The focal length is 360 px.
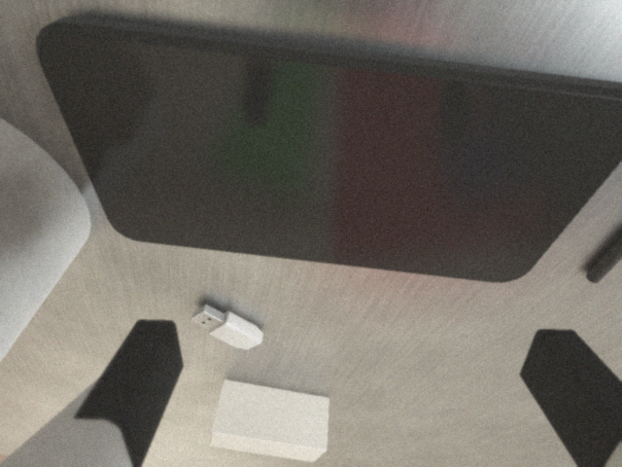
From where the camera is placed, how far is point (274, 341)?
0.659 feet

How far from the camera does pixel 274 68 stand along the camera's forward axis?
0.087 metres

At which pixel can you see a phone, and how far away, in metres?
(328, 148), 0.102 metres

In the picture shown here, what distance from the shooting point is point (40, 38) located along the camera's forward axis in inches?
3.42

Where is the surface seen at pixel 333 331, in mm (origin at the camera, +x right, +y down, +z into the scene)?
(12, 51, 188)

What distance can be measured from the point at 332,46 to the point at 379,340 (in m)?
0.148

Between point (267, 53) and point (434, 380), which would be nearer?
point (267, 53)

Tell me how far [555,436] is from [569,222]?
0.812ft

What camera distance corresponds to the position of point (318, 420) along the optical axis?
0.787 feet

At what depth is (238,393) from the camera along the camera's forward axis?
0.239 metres

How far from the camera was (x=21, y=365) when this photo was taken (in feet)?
0.833

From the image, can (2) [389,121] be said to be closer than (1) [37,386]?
Yes

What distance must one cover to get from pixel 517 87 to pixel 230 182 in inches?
3.21

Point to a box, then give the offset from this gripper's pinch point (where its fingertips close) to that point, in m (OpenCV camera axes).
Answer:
(270, 421), offset (-0.035, 0.096, 0.153)

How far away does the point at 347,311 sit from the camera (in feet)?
0.572

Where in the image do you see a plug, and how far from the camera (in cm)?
(228, 327), 17.7 cm

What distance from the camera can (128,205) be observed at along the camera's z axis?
0.405 ft

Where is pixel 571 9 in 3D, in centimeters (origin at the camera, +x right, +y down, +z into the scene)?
(5.9, -5.0, 8.1)

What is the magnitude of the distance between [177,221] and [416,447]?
1.006 ft

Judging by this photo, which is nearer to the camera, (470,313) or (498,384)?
(470,313)
